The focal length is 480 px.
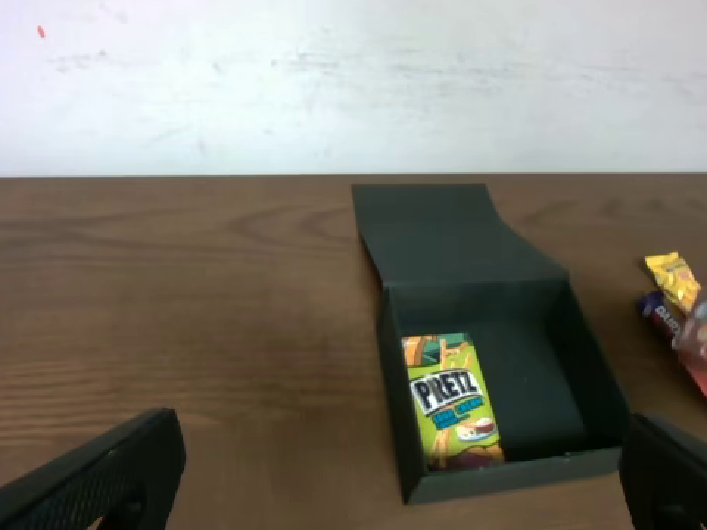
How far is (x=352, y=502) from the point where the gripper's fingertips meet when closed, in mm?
356

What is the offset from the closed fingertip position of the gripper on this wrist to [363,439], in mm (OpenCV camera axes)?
(2, 128, 350)

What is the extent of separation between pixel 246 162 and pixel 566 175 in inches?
19.37

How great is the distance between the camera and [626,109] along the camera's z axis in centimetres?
69.7

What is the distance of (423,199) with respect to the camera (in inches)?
26.30

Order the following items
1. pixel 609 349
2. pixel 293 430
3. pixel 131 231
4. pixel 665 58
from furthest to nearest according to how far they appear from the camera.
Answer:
pixel 665 58 → pixel 131 231 → pixel 609 349 → pixel 293 430

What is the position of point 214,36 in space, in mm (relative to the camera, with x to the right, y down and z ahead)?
(-159, -264, 566)

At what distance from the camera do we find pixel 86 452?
0.249 feet

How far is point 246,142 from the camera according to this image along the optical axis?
2.196 ft

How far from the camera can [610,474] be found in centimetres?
43.3

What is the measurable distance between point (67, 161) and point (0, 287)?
0.208 metres

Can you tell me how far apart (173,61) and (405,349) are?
0.432 metres

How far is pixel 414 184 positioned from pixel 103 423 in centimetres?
47.1

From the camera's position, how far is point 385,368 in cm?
48.3

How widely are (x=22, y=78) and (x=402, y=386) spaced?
0.552 metres

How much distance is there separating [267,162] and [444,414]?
0.440 metres

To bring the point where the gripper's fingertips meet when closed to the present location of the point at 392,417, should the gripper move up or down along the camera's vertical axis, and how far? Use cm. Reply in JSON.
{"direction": "down", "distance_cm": 11.1}

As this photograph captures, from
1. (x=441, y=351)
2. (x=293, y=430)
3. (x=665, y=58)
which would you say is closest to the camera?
(x=293, y=430)

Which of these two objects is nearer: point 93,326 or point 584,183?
point 93,326

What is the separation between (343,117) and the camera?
0.659m

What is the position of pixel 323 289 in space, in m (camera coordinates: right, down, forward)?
(-0.033, 0.028, 0.555)

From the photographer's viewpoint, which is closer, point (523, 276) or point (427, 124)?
point (523, 276)

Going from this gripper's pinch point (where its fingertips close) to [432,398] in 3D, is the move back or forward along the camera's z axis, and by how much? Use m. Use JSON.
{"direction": "forward", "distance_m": 0.342}

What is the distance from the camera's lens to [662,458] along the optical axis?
76 mm

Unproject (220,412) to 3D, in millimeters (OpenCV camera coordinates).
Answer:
(-122, 137, 454)

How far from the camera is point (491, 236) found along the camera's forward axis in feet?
1.968

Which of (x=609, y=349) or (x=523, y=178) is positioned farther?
(x=523, y=178)
